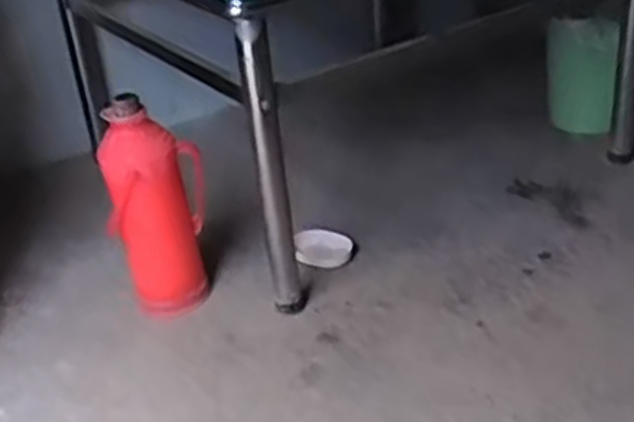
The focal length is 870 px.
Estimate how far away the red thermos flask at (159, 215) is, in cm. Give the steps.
Opposite edges: (134, 93), (173, 311)
Actual span ≈ 37.9 cm
Apparent span = sqrt((173 - 134)^2 + (311 - 93)^2) = 221 px
Distance from the camera = focal length * actual span / apparent span = 870 * 37.9 / 221 = 149.2 cm
